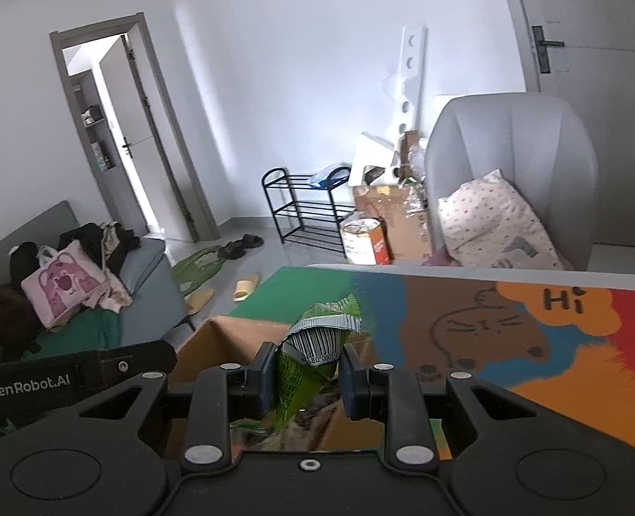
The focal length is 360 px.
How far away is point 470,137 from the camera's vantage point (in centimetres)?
89.2

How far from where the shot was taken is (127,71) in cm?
246.4

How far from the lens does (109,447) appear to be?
0.168 ft

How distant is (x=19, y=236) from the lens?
1.62m

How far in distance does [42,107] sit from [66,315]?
4.816 ft

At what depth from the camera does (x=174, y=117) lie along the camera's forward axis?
2603 millimetres

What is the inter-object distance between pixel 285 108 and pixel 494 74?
52.62 inches

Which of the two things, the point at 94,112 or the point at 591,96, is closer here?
the point at 591,96

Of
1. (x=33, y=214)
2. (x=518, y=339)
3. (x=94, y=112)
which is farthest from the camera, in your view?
(x=94, y=112)

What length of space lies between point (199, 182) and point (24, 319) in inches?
74.68

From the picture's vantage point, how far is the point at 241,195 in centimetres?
291.2

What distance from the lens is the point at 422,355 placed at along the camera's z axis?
358mm

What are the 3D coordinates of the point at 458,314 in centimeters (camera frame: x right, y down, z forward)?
(16.5, 6.6, 39.7)

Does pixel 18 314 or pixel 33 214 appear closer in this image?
pixel 18 314

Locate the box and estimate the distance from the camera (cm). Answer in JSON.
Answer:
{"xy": [223, 342], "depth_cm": 32.8}

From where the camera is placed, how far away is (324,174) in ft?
6.65

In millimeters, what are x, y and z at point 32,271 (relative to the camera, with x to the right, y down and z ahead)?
(-1436, 63, 1396)

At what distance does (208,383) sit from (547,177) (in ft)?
3.21
